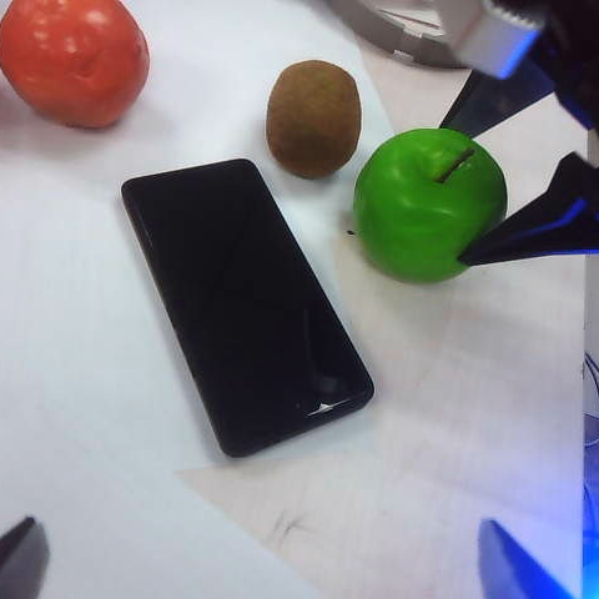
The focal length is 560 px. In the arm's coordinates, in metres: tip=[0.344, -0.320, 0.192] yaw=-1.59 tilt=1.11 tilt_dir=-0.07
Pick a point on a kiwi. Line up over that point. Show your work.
Kiwi: pixel (315, 119)
Going straight down, the gripper lands: below the image
Offset right in the image ≈ 0.016 m
Offset up in the image ≈ 0.244 m
Image right, in the arm's axes = (cos(yaw), sin(yaw)) = (cos(-1.59), sin(-1.59)) = (-0.019, -1.000)
Image up, in the arm's axes = (-sin(yaw), cos(yaw)) = (1.000, -0.019)
Move = offset right · image right + offset up · image up = 0.016 · (-0.019, -1.000) + 0.244 · (1.000, -0.019) = (0.244, -0.021) m
Goal = tip + move = (0.344, -0.320) + (0.244, -0.021) = (0.588, -0.341) m
Distance to move = √(0.244² + (-0.021)²) = 0.245 m
Lined up before moving (within 0.02 m)? 0.245 ≥ 0.02, so no
